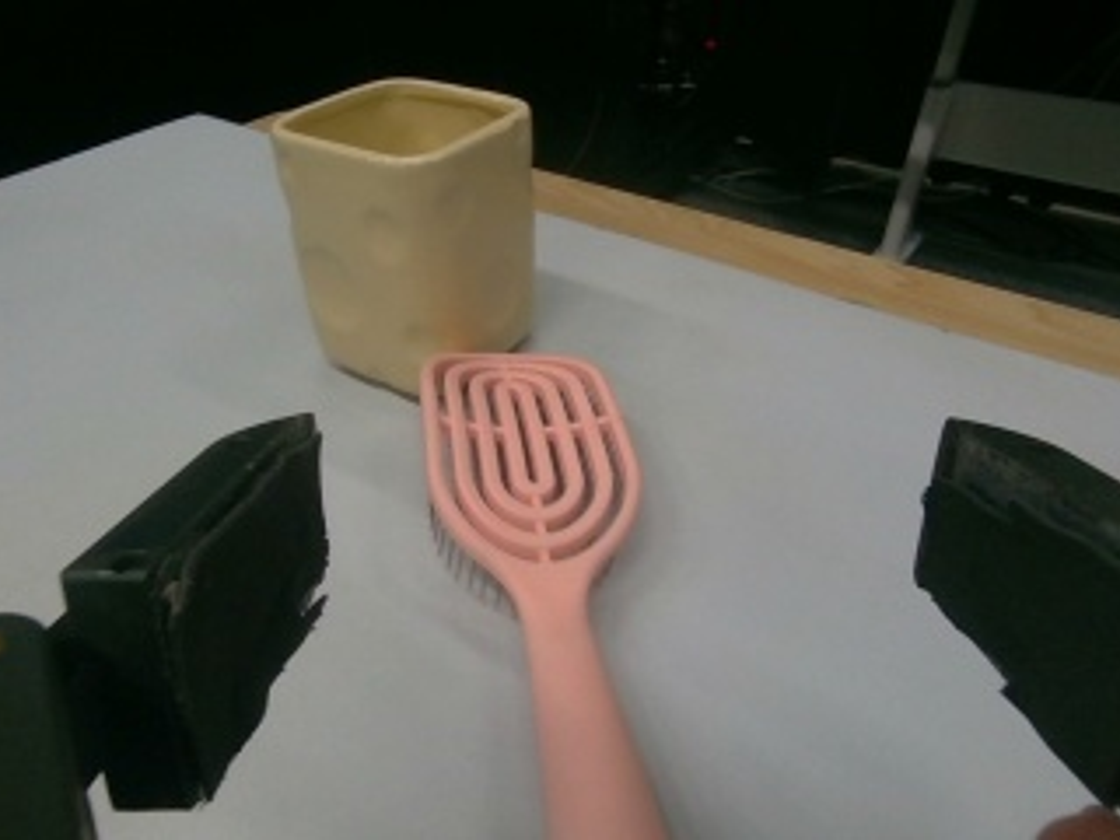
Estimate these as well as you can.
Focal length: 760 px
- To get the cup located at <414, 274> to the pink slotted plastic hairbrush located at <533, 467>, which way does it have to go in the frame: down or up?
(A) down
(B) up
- A
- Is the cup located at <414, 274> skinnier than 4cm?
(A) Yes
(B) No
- B
